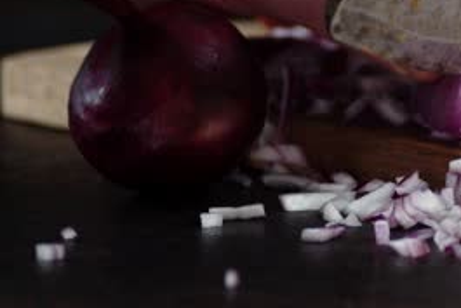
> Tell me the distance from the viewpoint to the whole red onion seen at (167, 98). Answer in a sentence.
I'd say 30.5 inches.
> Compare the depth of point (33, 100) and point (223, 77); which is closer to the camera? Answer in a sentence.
Point (223, 77) sits closer.
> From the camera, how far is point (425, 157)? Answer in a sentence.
Its depth is about 31.6 inches.
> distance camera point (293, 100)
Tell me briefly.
Approximately 34.4 inches.
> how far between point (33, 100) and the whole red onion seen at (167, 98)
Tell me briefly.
Close to 7.6 inches.
